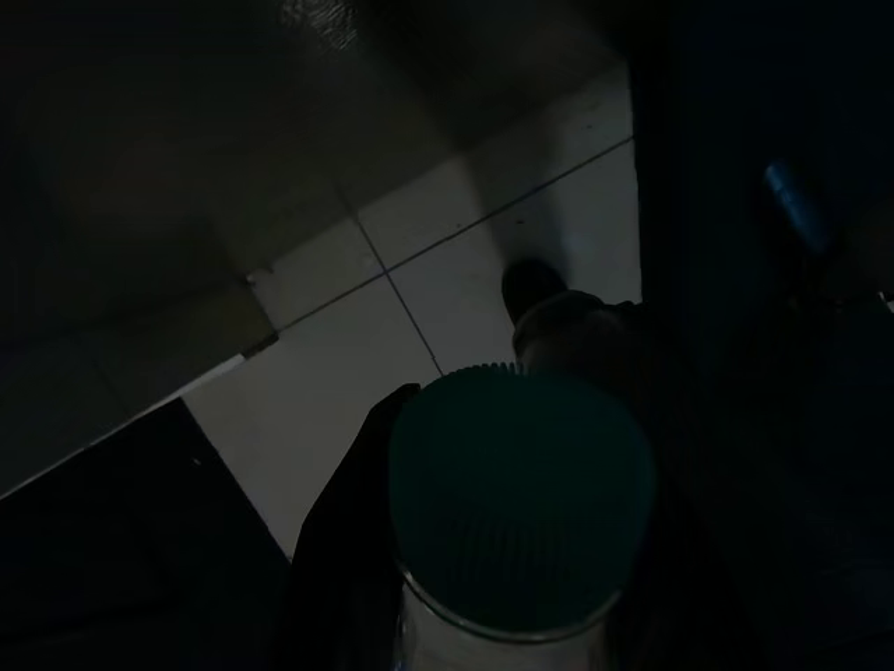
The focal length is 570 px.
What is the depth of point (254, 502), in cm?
70.6
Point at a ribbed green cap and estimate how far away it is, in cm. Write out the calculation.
Pixel: (523, 475)
Opposite edges: (390, 477), (645, 525)
Size in the image = √((645 - 390)² + (525 - 477)²) = 259 px
Actual size ≈ 3.1 cm
Depth = focal length × actual size / size in the image = 570 × 3.1 / 259 = 6.8 cm
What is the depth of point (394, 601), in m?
0.070
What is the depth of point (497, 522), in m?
0.065
